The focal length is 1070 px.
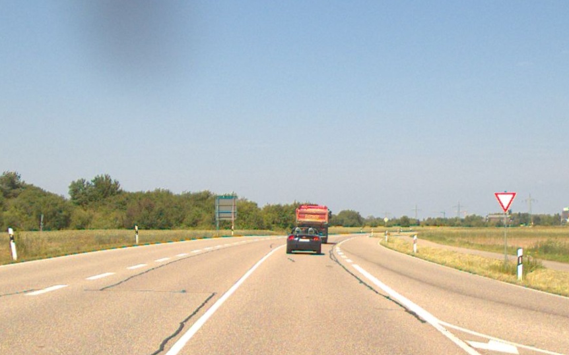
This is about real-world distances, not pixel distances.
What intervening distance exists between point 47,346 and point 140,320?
346 cm

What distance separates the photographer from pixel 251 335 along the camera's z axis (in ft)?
46.7

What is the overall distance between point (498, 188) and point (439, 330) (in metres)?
25.3

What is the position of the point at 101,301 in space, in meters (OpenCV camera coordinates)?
(-3.38, 2.19, 19.74)

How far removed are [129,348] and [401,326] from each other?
4907 millimetres

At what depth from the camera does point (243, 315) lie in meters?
17.1

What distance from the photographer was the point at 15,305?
61.3ft

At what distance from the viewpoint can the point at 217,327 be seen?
15232 mm

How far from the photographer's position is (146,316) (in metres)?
16.6

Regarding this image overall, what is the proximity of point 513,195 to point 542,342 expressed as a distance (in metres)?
26.4

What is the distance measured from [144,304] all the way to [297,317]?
3158 millimetres

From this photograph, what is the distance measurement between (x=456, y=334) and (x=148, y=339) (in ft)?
14.4

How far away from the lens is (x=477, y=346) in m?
13.5

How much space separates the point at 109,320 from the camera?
16.1m

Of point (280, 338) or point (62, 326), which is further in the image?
point (62, 326)

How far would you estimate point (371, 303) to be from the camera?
20449mm

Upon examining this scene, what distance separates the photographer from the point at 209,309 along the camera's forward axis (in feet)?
60.1

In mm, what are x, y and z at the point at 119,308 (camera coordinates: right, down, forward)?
(-2785, 2131, 18124)

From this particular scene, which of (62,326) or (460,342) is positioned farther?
(62,326)

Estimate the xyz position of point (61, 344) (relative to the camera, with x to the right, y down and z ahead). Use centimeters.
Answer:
(-272, 194, 1303)
